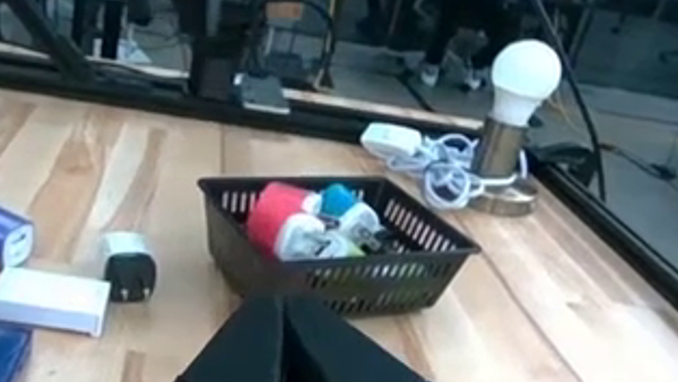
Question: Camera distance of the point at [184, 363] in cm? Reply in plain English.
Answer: The range from the camera to the point at [184, 363] is 36.5 cm.

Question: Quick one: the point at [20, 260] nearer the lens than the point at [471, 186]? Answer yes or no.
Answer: yes

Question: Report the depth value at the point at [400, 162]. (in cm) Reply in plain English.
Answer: The range from the camera to the point at [400, 162] is 73.6 cm.

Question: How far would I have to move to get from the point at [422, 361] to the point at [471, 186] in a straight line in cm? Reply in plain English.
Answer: distance from the point at [422, 361] to the point at [471, 186] is roughly 27.9 cm

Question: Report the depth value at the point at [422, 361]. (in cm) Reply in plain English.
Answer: The range from the camera to the point at [422, 361] is 42.5 cm.

